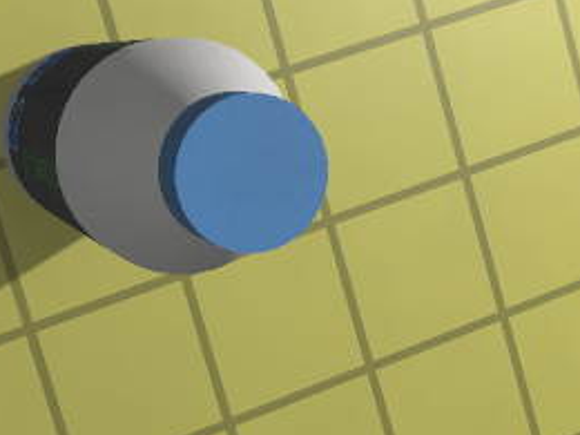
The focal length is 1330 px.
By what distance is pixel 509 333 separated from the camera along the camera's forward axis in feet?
1.47

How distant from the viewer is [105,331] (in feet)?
1.32

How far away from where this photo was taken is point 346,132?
0.42m

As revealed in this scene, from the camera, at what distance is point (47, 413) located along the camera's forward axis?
39.9 cm

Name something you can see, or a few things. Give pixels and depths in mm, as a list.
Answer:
- bottle [166, 152]: 250 mm

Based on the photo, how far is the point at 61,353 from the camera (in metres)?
0.40
